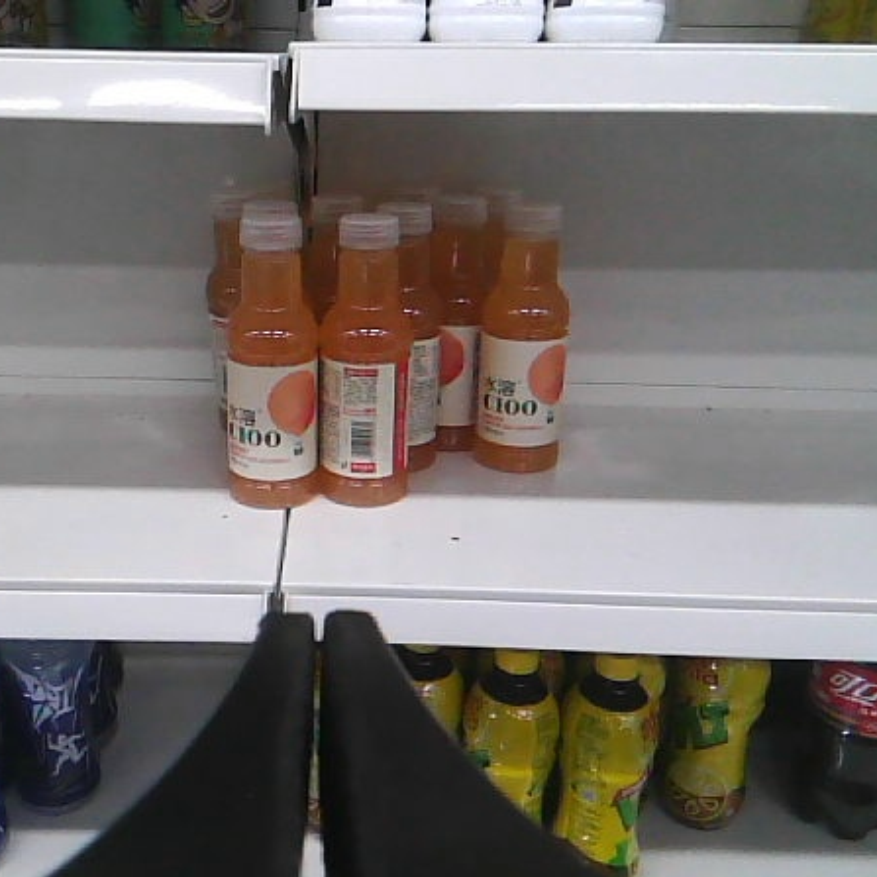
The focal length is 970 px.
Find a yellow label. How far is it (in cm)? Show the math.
Pixel: (605, 760)
Endpoints: (561, 775), (643, 785)
Apparent size = sqrt((643 - 561)^2 + (785 - 775)^2) = 83 px
Real size: about 5.5 cm
Depth = focal length * real size / apparent size = 970 * 5.5 / 83 = 64.3 cm
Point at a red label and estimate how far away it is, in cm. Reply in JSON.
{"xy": [876, 701], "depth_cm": 73.1}
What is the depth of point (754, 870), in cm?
75.2
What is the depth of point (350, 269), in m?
0.633
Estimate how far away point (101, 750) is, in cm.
87.3
